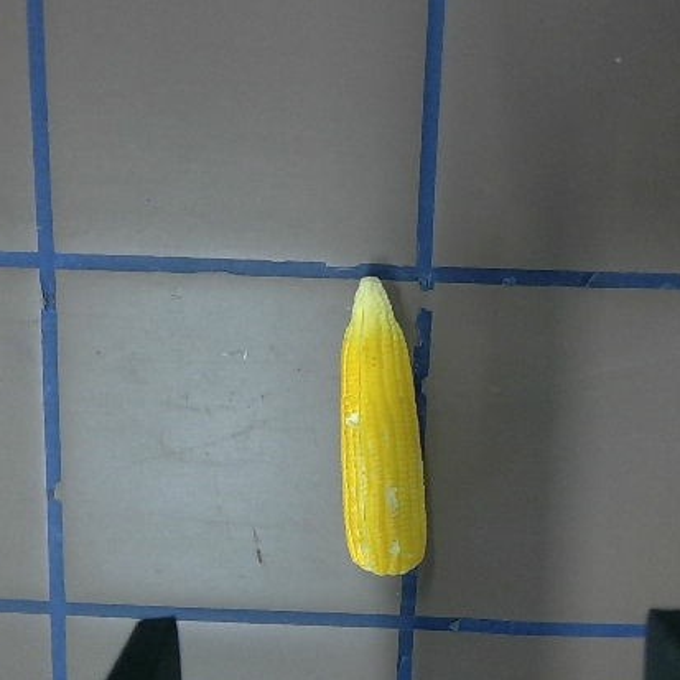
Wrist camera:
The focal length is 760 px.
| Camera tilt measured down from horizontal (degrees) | 80 |
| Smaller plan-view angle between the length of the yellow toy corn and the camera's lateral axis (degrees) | 87 |
